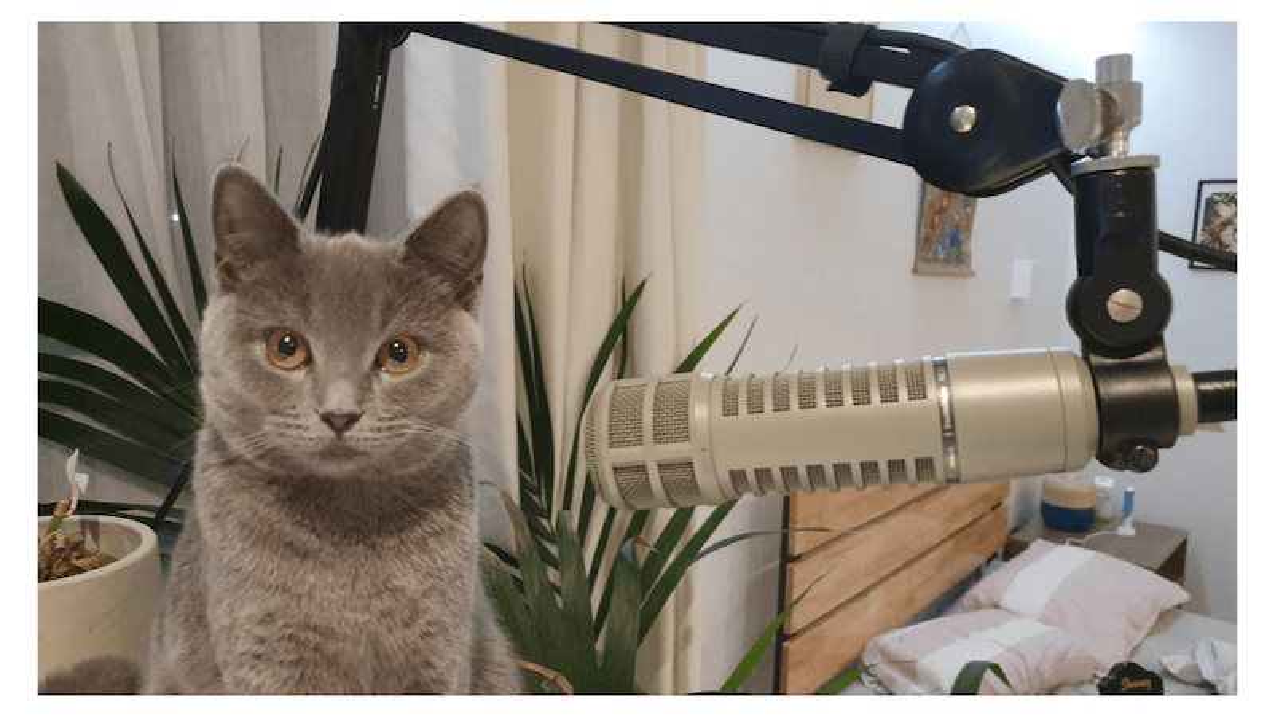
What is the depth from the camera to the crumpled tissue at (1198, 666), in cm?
178.8
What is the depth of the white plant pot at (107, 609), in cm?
47.4
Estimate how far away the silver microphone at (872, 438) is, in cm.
31.1
